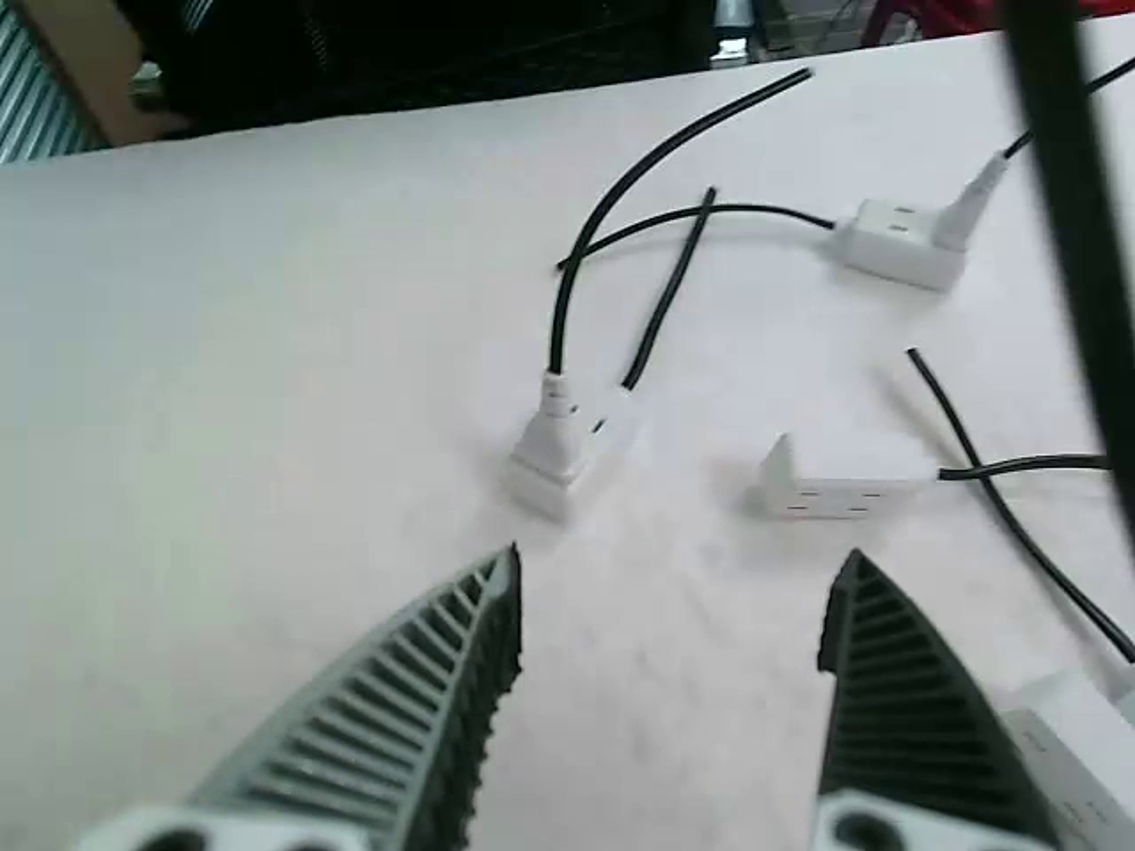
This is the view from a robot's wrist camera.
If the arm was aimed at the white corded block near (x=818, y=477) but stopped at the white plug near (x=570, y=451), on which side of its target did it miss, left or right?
left
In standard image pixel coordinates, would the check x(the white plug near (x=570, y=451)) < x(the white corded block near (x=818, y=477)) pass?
yes
